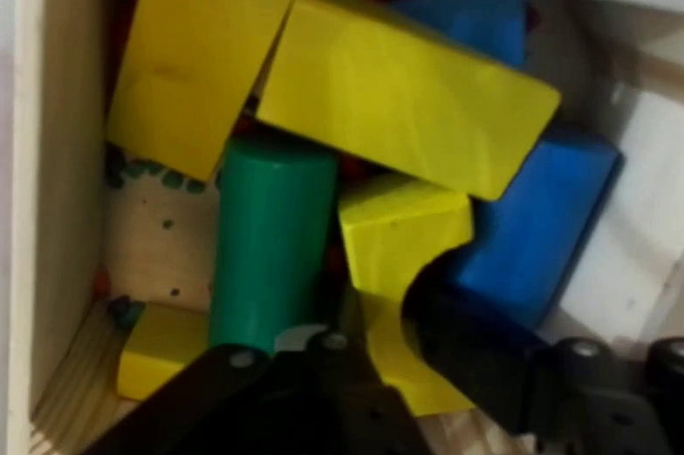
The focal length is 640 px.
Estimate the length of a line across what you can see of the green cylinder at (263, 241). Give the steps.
Physical size ~ 2.7 cm
Edges: (218, 235), (323, 250)
Size in pixels = sqrt((323 - 218)**2 + (250 - 235)**2) = 106 px
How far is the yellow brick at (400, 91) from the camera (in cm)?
14.2
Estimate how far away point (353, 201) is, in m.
0.159
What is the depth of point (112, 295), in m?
0.193
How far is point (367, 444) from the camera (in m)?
0.091
